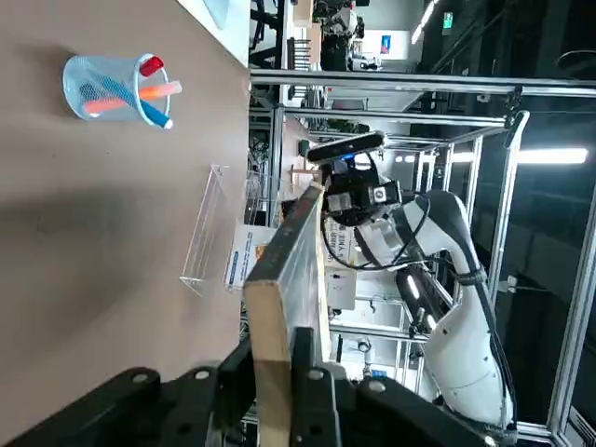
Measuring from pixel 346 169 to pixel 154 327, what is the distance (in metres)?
0.508

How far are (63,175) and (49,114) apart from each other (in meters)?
0.076

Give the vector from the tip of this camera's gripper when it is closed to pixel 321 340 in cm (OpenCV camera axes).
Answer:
(2.1, 1.3, 5.0)

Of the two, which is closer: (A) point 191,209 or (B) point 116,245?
(B) point 116,245

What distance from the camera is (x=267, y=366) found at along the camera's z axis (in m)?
0.118

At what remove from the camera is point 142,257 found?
0.660 metres

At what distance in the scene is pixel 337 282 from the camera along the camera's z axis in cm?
92.8

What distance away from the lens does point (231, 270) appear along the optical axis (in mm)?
883

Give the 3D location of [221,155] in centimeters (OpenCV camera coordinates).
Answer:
(-22.3, -20.6, 102.4)

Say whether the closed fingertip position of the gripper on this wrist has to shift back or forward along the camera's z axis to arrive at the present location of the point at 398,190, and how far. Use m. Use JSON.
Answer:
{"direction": "forward", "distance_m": 0.341}

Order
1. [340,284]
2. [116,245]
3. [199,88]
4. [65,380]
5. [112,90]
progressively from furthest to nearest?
[340,284]
[199,88]
[116,245]
[65,380]
[112,90]

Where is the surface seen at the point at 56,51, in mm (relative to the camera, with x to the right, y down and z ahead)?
(-294, -214, 432)

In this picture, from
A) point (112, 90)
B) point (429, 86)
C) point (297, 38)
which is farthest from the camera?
point (297, 38)

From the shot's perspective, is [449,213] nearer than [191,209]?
Yes

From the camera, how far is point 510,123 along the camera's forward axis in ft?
3.701

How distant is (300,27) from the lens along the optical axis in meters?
2.089

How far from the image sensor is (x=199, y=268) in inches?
36.87

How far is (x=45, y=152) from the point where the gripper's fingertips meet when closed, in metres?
0.426

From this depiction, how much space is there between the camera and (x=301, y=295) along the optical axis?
149 mm

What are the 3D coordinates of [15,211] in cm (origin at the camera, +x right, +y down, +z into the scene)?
(-31.4, -1.9, 39.5)

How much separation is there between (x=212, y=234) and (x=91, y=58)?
0.596 m

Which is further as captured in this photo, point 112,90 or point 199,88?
point 199,88

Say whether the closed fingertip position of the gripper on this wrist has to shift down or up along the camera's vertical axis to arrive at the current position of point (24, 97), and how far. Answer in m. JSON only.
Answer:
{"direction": "up", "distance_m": 0.196}

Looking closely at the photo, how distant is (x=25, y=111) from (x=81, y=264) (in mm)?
210

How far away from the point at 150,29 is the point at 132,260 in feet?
1.324

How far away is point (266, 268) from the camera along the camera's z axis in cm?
11.7

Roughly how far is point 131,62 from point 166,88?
0.195 ft
